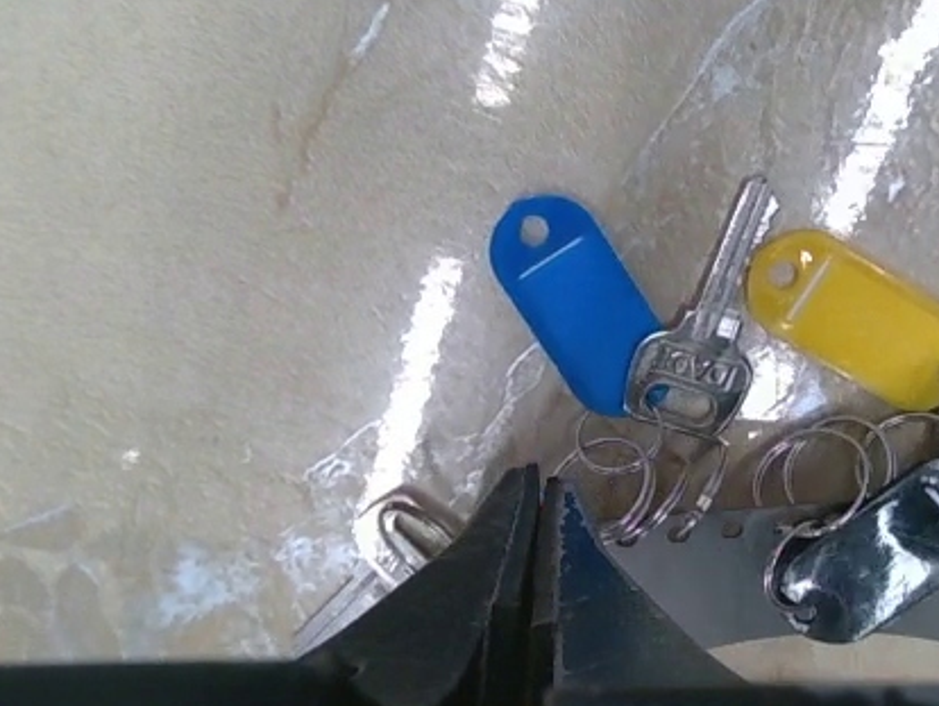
how long is the blue-tagged key at x=554, y=259 actually, not in the image

About 1.6 inches.

For a two-finger grasp, how wide is the blue-tagged key at x=554, y=259?

About 0.8 inches.

Next, the distance between the yellow key at x=826, y=298 and the blue-tagged key at x=554, y=259.

About 2.1 inches.

